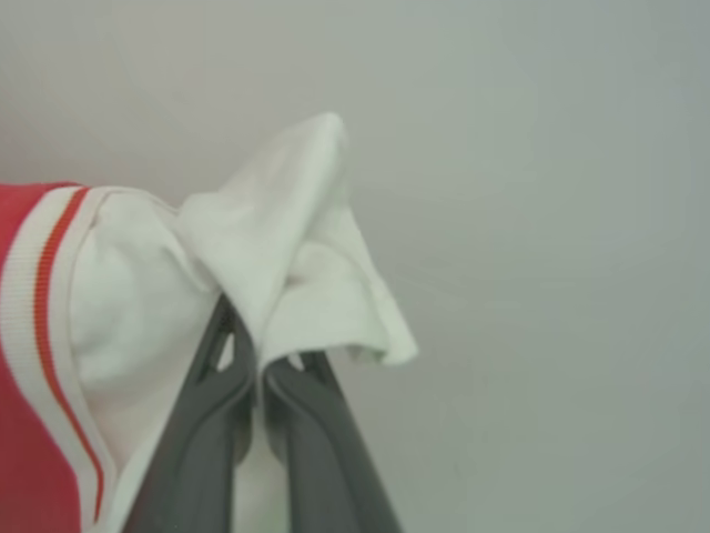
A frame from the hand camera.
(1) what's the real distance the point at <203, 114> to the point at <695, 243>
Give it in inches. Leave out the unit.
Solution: 10.2
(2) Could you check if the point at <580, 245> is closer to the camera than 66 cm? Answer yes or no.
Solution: yes
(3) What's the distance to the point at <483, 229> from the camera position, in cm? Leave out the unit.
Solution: 30.6
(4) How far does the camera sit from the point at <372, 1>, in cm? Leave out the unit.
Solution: 25.5
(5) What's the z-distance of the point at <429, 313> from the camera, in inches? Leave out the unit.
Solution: 13.2
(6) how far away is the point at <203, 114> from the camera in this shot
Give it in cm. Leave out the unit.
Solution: 28.6
